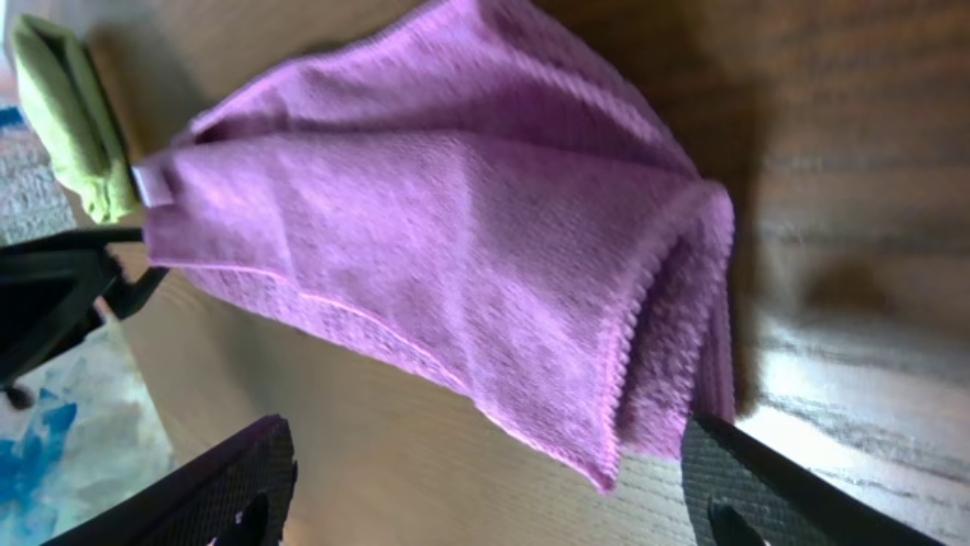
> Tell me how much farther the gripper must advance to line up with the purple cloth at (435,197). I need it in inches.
Along where the gripper points, the separation between its tips and the purple cloth at (435,197) is 2.3 in.
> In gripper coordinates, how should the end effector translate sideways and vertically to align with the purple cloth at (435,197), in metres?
The in-plane displacement from the gripper axis to the purple cloth at (435,197) amounts to 0.012 m to the left and 0.033 m up.
